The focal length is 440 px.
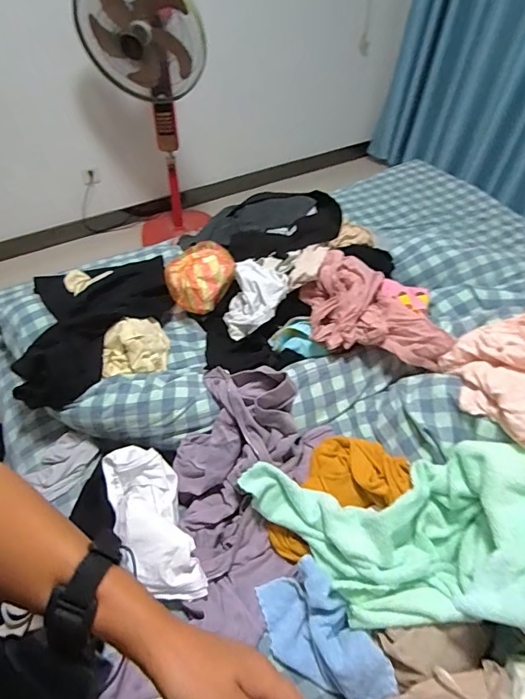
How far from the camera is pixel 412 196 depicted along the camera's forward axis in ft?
5.493

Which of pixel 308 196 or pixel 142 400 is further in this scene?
pixel 308 196

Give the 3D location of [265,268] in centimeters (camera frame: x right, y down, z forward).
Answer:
(0.1, -20.1, 107.1)

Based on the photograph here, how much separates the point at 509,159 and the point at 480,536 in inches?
81.29

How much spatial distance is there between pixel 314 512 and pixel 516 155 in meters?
2.129

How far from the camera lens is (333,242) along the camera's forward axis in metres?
1.159

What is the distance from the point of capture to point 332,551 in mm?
800

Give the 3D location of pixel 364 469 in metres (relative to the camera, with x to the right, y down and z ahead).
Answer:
(0.180, 0.216, 0.876)

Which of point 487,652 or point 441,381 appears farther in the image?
point 441,381

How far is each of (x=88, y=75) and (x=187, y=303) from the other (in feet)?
3.870

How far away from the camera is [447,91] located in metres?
2.317

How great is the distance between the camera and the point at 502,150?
2.211 m

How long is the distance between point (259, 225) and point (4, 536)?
1067 millimetres

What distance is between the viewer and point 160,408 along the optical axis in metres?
0.883

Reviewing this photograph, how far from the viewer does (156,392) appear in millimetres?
901

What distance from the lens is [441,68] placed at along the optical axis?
228.2 cm

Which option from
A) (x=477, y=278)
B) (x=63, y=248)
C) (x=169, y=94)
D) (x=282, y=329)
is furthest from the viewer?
(x=63, y=248)

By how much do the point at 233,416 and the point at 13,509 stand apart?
1.823 ft

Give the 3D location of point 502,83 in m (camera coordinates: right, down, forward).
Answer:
(1.112, -1.262, 2.114)

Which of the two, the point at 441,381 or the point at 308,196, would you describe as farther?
the point at 308,196

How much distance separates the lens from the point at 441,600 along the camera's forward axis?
751mm

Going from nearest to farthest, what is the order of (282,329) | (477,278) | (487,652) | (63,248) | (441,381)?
(487,652) → (441,381) → (282,329) → (477,278) → (63,248)

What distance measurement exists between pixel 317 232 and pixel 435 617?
82.3cm
